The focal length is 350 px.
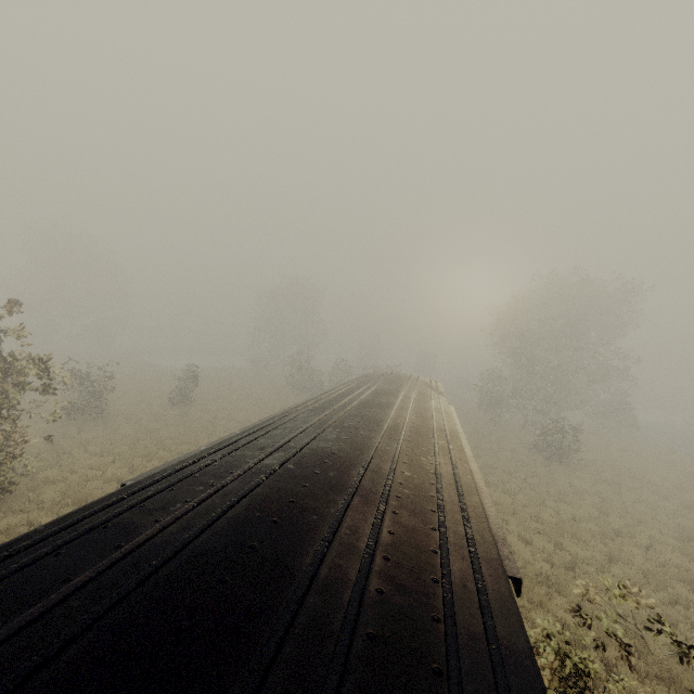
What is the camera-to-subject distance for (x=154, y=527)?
2.41 m

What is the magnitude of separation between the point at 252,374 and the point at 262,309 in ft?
30.4

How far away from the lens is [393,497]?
132 inches

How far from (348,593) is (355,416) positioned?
4217 mm

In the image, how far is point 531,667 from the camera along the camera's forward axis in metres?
1.86

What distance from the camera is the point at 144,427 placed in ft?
67.7

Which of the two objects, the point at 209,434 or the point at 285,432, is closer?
the point at 285,432

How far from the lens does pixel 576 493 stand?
1775cm

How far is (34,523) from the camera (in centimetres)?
1115

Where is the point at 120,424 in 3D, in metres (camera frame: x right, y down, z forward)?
(-13.21, 4.53, 20.28)

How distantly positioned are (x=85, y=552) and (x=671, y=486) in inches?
1096

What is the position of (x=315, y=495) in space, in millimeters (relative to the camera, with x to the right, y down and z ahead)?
(-284, 1313, 3078)

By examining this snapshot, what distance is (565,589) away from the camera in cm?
1037

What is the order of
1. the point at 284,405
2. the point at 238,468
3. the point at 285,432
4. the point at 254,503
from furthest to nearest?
the point at 284,405, the point at 285,432, the point at 238,468, the point at 254,503

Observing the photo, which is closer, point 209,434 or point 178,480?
point 178,480

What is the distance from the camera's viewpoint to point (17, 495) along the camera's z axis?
41.3 ft

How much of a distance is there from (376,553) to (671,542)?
1795cm

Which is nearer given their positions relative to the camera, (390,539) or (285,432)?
(390,539)

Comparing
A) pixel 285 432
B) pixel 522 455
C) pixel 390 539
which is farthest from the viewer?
pixel 522 455

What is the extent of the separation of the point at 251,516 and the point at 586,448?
31471mm

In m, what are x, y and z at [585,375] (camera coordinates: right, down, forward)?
(18.69, 2.26, 27.25)
